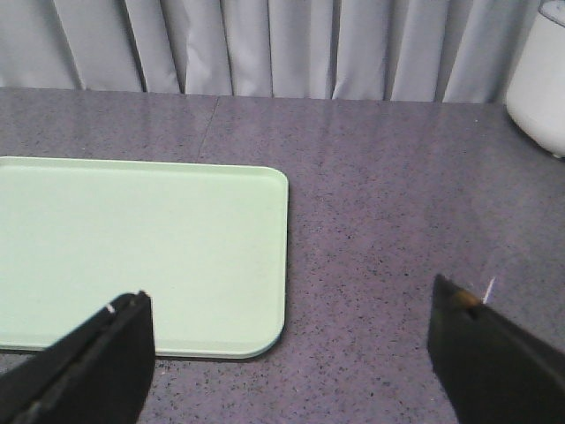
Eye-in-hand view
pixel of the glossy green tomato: Not visible
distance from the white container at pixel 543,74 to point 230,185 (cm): 42
